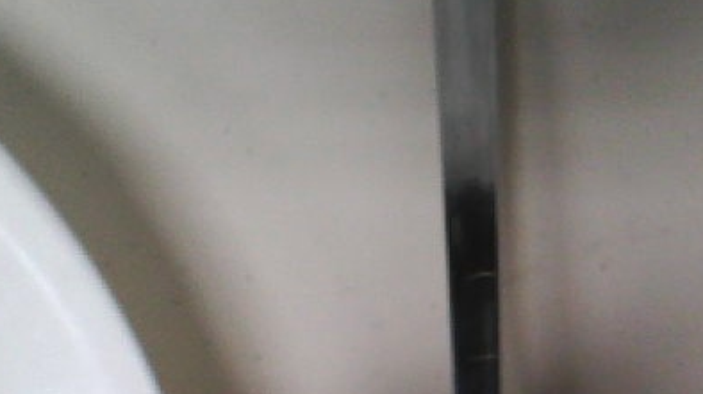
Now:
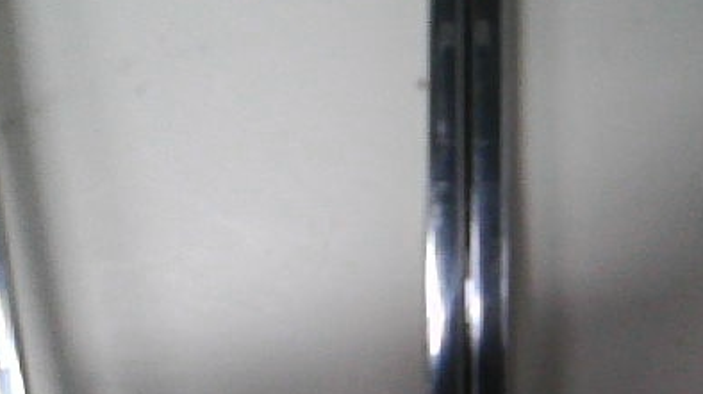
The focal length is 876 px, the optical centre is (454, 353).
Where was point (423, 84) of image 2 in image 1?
out of view
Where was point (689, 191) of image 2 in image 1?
out of view
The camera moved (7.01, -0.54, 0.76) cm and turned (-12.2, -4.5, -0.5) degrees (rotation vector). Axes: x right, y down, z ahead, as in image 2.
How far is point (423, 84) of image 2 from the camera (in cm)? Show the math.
In image 1: out of view, so can't triangulate
Depth ≈ 10.7 cm
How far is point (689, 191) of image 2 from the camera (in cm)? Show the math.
In image 1: out of view, so can't triangulate
Depth ≈ 10.8 cm
